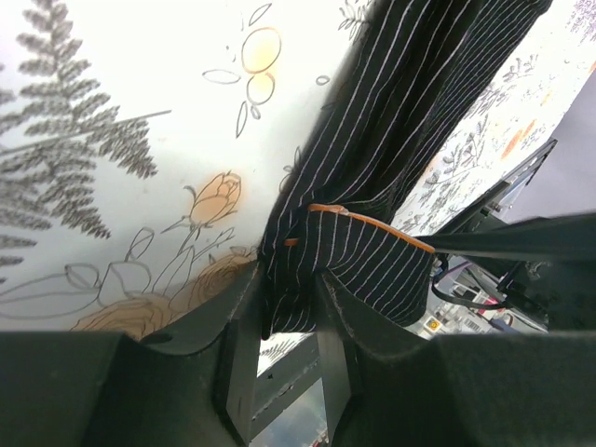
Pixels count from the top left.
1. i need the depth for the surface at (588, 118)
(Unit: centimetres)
That's 54.5 cm.
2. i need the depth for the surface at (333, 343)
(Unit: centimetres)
That's 8.3 cm.
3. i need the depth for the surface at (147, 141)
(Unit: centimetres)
That's 8.3 cm.
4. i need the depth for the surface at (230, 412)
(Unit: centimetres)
That's 7.3 cm.
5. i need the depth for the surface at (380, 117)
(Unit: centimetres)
That's 13.3 cm.
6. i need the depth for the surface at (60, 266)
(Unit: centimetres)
That's 8.6 cm.
